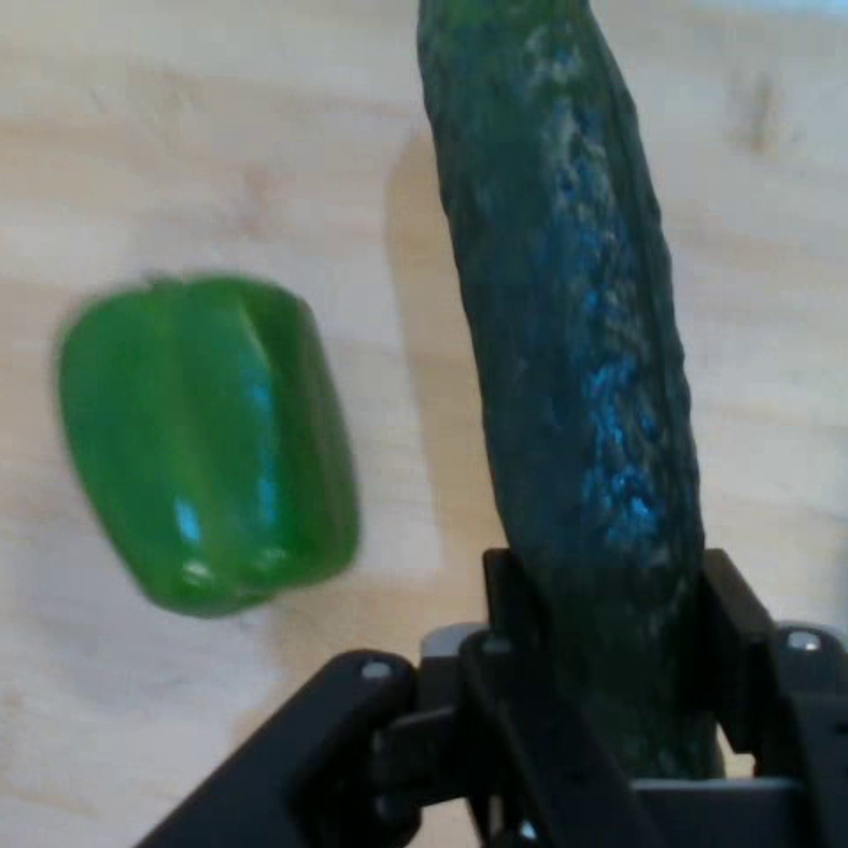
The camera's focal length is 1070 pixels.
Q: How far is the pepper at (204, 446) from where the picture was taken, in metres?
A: 0.250 metres
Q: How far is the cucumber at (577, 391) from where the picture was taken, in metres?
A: 0.158 metres
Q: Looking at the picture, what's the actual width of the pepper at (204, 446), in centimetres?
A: 7.1 centimetres
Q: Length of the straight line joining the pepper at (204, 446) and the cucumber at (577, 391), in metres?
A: 0.117 metres
